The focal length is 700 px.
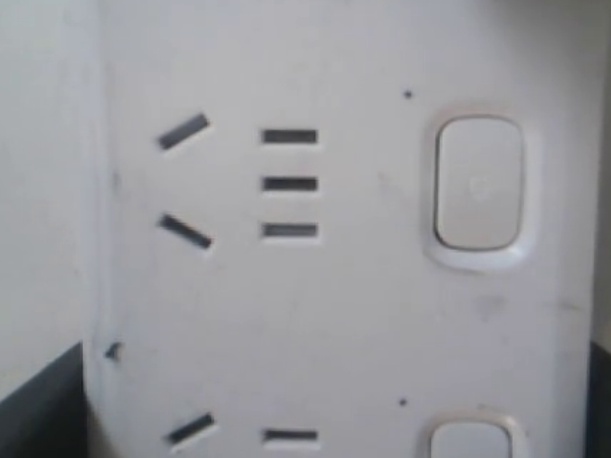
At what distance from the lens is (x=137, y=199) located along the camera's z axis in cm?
8.0

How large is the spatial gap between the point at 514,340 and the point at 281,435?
0.029 metres

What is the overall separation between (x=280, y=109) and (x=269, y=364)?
2.9cm

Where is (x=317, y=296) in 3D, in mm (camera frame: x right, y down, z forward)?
(1, 7, 78)

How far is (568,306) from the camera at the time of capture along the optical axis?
77 mm

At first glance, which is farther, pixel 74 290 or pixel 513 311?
pixel 74 290

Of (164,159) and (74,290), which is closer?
(164,159)

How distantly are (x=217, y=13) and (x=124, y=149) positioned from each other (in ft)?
0.060

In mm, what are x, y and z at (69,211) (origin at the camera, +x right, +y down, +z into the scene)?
(-38, -3, 115)

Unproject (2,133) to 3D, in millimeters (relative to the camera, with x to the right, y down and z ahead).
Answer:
(-47, -15, 111)

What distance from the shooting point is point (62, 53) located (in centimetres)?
10.9

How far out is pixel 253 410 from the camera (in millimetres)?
82

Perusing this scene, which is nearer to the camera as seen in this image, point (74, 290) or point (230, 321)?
point (230, 321)

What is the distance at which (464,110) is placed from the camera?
0.073m

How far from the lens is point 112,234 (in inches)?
3.17

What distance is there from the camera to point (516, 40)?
0.069 metres

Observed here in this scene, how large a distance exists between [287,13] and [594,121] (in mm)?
34

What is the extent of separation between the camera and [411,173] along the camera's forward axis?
0.246 ft

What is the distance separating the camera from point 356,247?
77 mm

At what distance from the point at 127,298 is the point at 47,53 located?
48mm
